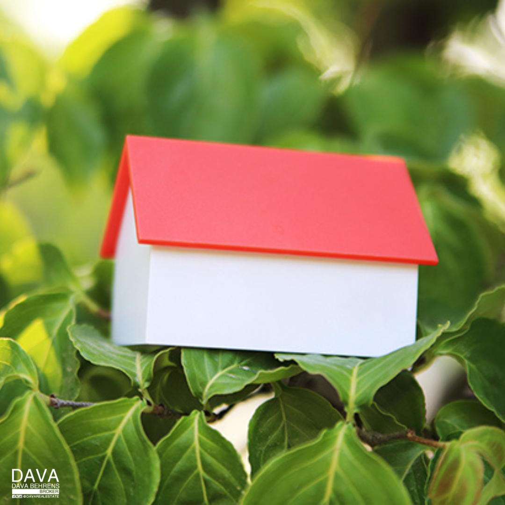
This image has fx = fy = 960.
(1) Please tell me how long the miniature house model seen at (263, 250) is. Use inches. Number only.
Solution: 4.0
(2) How far does the green leaf seen at (362, 371) sit from the miniature house model seen at (263, 250)? Use inches. Number only.
Solution: 1.9
(3) Guess how far the miniature house model seen at (263, 250) is from the lens. Use inches. Number only.
Solution: 11.2
